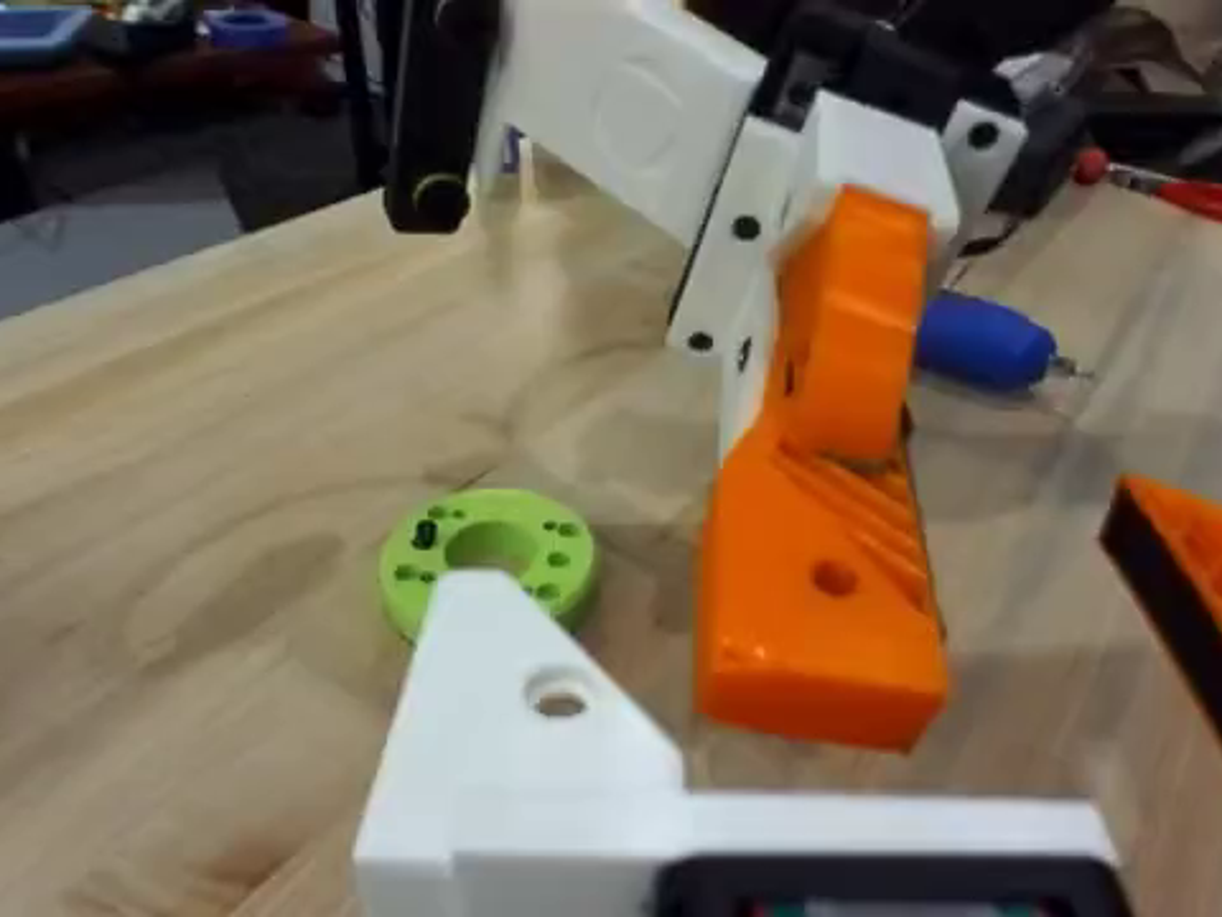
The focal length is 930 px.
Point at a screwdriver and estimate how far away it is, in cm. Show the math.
Pixel: (983, 345)
Edges: (987, 387), (1012, 312)
Size in the image = sqrt((1012 - 987)^2 + (387 - 312)^2) = 79 px
Actual size ≈ 4.4 cm
Depth = focal length * actual size / size in the image = 930 * 4.4 / 79 = 51.8 cm
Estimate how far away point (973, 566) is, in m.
0.429
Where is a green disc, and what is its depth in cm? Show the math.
Pixel: (497, 531)
Edges: (381, 570), (594, 553)
Size in the image = sqrt((594 - 381)^2 + (570 - 553)^2) = 214 px
Actual size ≈ 8.6 cm
Depth = focal length * actual size / size in the image = 930 * 8.6 / 214 = 37.4 cm
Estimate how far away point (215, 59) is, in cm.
142.7
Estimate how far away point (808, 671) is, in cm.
14.4
